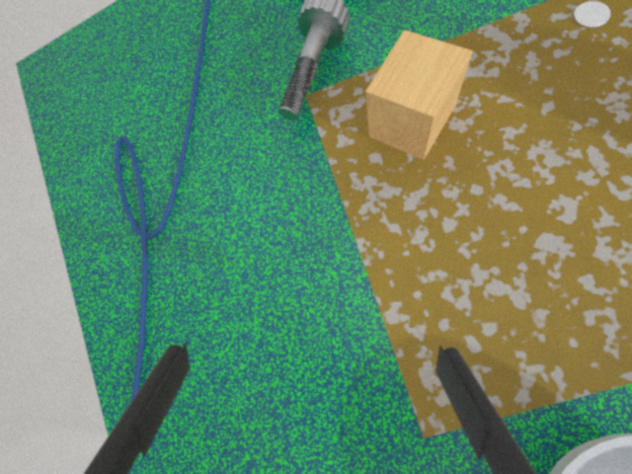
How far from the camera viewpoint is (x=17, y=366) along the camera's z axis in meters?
1.237

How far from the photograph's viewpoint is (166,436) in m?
0.216

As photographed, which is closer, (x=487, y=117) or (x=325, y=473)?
(x=325, y=473)

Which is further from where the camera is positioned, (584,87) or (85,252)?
(85,252)

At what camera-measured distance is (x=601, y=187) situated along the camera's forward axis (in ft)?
0.668

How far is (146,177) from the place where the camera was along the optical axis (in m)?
0.275

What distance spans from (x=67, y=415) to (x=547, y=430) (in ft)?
4.845

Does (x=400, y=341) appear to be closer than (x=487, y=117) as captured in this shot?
Yes

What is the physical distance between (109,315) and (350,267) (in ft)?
0.605

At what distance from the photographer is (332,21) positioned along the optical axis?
0.804 feet

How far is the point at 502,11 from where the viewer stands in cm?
25.1

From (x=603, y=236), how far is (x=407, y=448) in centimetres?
17.0

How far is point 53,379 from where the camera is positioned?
1194 mm

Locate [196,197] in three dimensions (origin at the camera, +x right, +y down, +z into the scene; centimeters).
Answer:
(-9.5, -3.1, 26.1)

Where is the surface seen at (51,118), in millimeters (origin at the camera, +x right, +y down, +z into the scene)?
(-253, -113, 316)

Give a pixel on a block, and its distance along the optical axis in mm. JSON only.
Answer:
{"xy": [415, 92], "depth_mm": 190}

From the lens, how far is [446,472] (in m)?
0.182

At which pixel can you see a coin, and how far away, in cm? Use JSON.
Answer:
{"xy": [592, 15], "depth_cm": 23.2}

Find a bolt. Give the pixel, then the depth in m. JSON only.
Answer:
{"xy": [321, 29], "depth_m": 0.247}

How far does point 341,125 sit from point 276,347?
0.167m
